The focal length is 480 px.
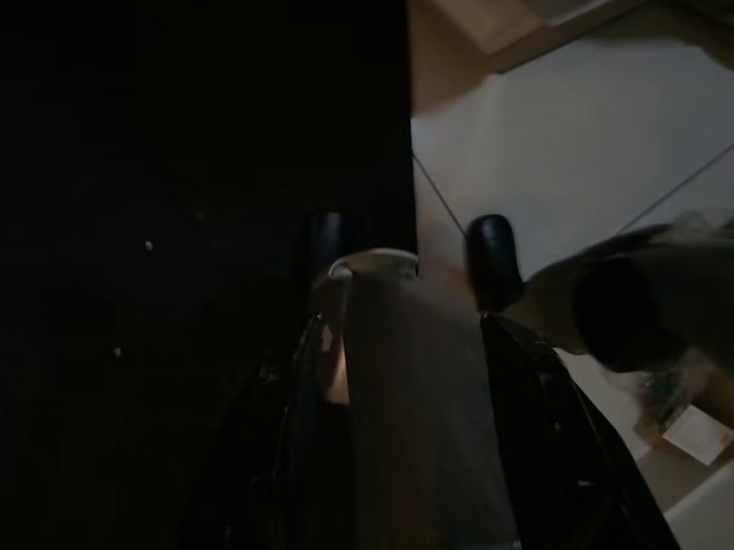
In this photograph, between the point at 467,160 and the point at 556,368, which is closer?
the point at 556,368

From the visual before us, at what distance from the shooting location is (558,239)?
2.299 feet

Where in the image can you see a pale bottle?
(403,392)

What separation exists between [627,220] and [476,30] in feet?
1.18

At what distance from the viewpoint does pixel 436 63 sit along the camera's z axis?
61.9cm

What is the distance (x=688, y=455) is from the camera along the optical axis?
0.74m

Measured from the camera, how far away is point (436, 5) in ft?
1.96

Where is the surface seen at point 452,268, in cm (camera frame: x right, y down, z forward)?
(12.1, -1.0, 68.2)

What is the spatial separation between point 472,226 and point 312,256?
0.23m

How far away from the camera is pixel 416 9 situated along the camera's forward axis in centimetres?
60.0

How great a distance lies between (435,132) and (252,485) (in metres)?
0.62

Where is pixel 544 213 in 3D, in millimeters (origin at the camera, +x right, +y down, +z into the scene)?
(257, -89, 690)

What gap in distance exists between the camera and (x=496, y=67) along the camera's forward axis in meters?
0.64

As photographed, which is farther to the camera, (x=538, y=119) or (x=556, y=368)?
(x=538, y=119)

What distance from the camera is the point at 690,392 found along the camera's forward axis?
0.70 meters

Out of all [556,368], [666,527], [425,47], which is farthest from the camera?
[425,47]

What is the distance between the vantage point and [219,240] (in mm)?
603

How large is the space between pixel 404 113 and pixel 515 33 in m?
0.16
